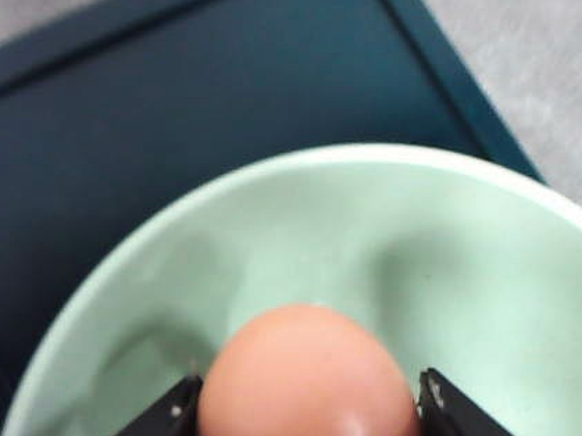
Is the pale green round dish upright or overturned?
The dish appears to be upright, with its open side facing the camera.

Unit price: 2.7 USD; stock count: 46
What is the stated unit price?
The stated unit price is 2.7 USD.

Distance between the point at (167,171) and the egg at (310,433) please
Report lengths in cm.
10cm.

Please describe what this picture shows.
The picture shows a smooth, rounded, orange-brown object resembling an egg between two dark gripper fingers over a pale green round dish, with a dark, flat, straight-edged object and a grey surface behind it.

